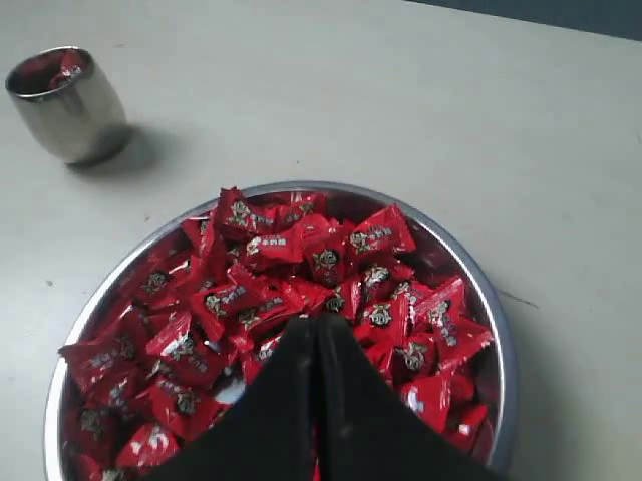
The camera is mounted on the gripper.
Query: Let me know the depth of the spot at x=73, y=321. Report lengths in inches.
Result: It's 12.7 inches away.
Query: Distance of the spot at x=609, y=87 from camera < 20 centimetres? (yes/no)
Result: no
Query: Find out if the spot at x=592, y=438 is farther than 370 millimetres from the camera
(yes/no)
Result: no
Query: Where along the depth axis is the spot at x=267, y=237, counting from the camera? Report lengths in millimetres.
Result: Around 296 millimetres.
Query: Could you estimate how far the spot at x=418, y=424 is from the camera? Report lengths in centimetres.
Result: Close to 7.3 centimetres.
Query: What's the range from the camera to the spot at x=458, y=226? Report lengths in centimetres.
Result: It's roughly 33.4 centimetres from the lens.
